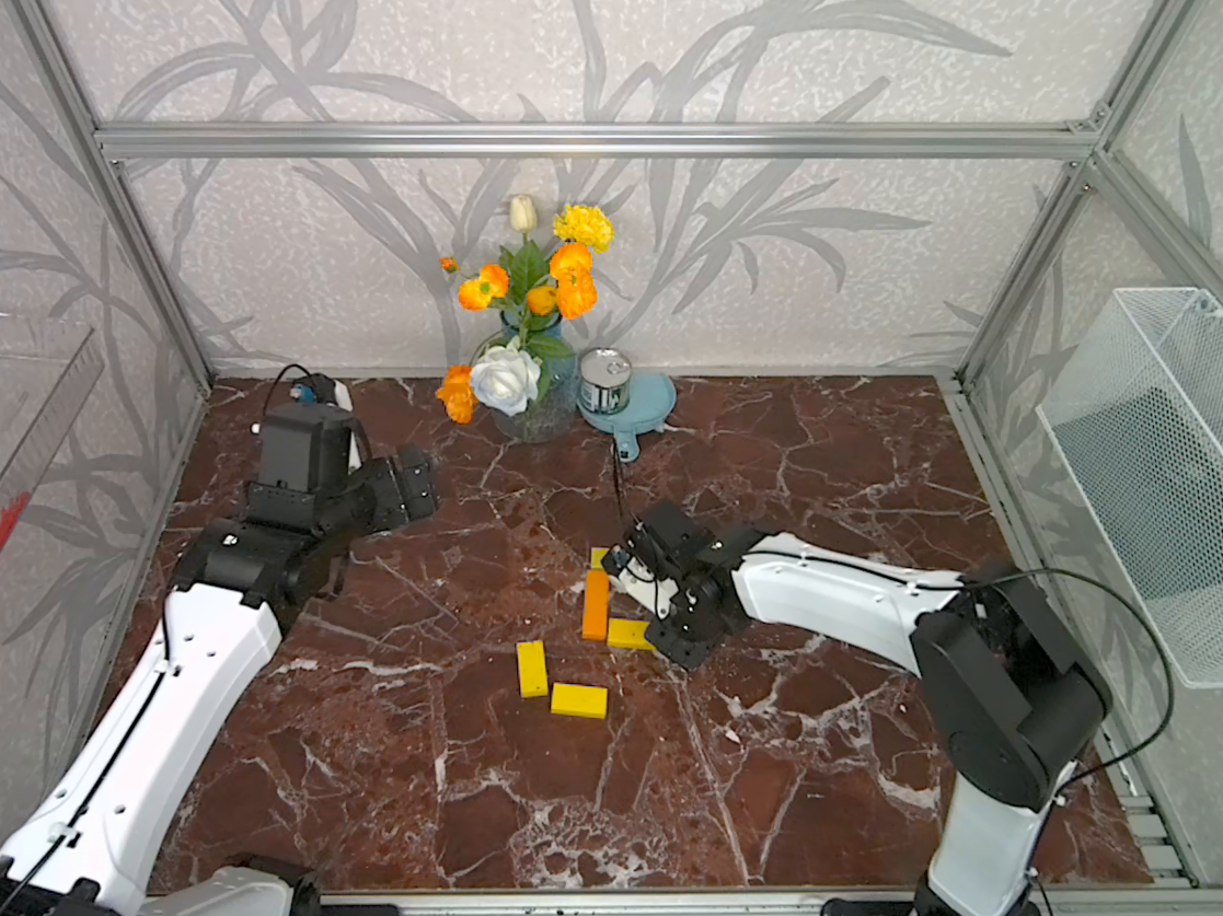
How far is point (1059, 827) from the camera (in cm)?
82.4
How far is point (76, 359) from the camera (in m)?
0.751
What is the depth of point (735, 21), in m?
0.884
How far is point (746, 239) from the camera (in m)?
1.099
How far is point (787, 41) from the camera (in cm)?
90.2
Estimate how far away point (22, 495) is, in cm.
69.5
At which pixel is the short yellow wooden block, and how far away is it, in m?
(568, 698), 0.903 m
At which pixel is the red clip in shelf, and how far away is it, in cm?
(2, 530), 66.9 cm
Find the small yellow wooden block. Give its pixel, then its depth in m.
(531, 654), 0.931 m
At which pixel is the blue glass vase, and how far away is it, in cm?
(529, 334), 101.6 cm
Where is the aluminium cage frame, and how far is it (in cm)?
(127, 142), 95.1 cm
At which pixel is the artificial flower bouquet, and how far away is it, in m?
(550, 274), 0.786 m
